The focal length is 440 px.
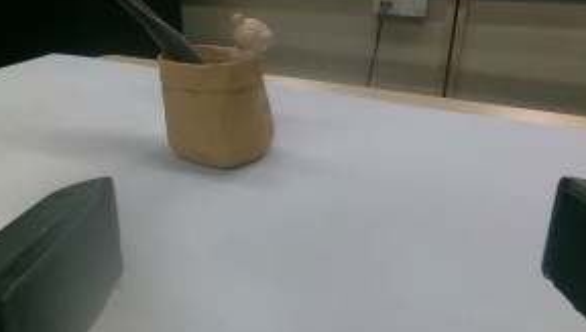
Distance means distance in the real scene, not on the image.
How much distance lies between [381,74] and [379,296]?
1.430m

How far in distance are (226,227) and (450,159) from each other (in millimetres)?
183

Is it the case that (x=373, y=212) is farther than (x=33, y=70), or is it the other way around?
(x=33, y=70)

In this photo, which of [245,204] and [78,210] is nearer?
[78,210]

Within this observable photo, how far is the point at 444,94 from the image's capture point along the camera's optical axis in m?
1.521

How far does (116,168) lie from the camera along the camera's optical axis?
0.336 metres

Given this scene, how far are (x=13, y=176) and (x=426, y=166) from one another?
0.309 m

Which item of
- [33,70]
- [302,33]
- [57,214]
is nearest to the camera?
[57,214]

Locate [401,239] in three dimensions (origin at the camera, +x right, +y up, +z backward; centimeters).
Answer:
(6.2, -4.2, -25.4)

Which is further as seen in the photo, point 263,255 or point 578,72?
point 578,72

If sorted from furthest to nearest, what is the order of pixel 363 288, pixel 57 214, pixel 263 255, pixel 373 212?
1. pixel 373 212
2. pixel 263 255
3. pixel 363 288
4. pixel 57 214

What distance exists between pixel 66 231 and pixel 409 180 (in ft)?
0.895

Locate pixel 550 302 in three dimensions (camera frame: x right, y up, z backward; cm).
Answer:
(12.1, -6.4, -20.9)

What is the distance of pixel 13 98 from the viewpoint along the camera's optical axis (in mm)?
487

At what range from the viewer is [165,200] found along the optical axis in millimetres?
294

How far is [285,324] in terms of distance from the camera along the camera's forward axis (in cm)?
19.9

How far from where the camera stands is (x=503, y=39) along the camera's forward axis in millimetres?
1375

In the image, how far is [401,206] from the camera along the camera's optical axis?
0.933ft

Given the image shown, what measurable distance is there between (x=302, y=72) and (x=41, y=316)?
1.660 m

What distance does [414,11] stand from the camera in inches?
55.66

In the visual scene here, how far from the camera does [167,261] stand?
0.238 meters

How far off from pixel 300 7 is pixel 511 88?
76.5cm

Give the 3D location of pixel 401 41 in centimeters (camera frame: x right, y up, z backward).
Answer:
(36.6, 41.8, -148.7)
